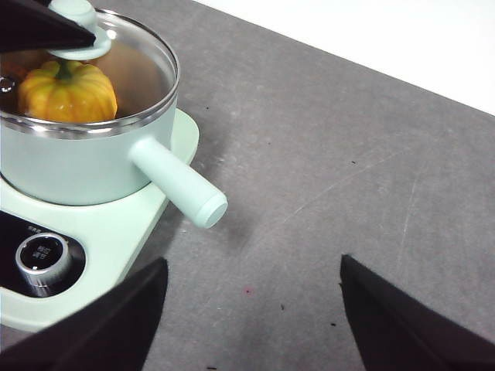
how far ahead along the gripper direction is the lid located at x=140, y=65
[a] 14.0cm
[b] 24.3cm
[b] 24.3cm
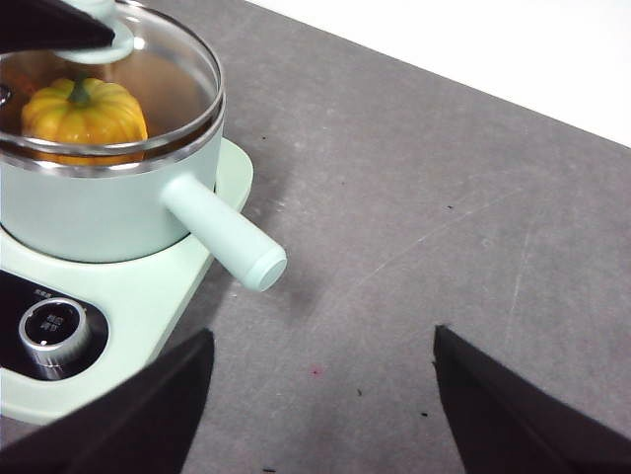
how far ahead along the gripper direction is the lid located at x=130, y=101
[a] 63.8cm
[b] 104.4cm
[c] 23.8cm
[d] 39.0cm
[c] 23.8cm
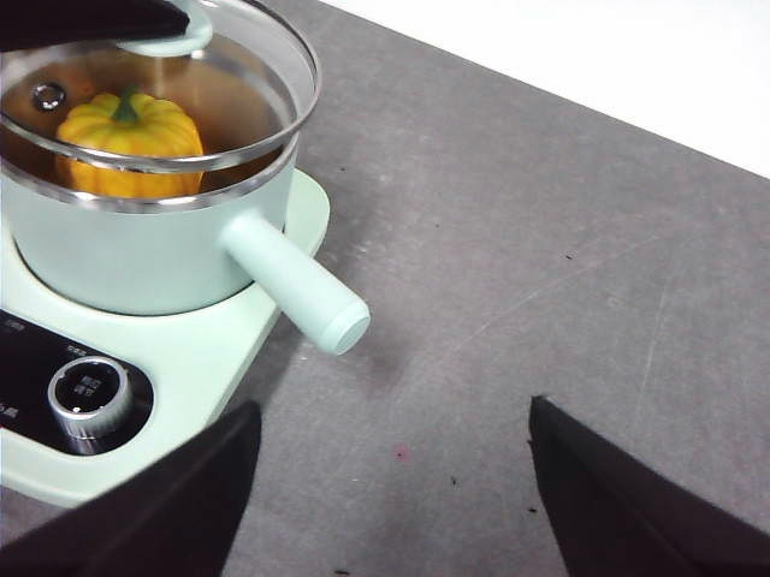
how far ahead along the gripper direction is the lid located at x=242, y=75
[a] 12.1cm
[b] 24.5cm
[b] 24.5cm
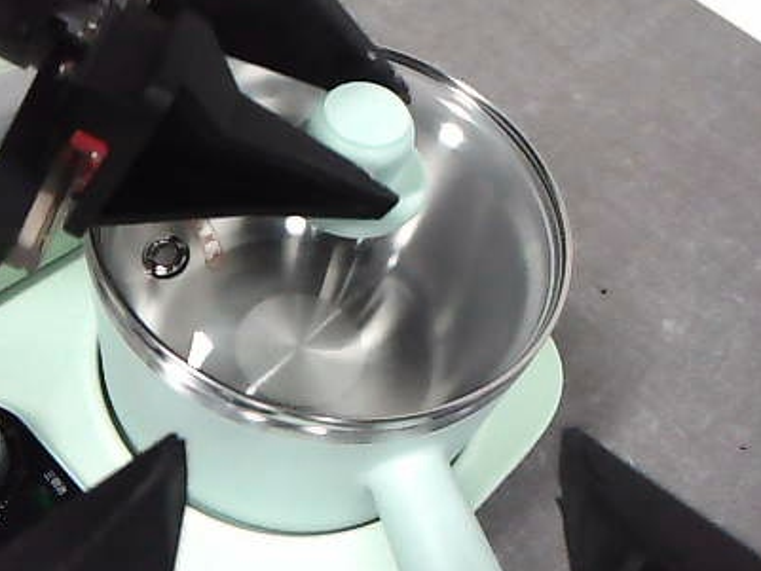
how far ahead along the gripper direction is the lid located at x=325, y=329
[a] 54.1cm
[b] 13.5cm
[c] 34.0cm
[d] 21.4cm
[d] 21.4cm
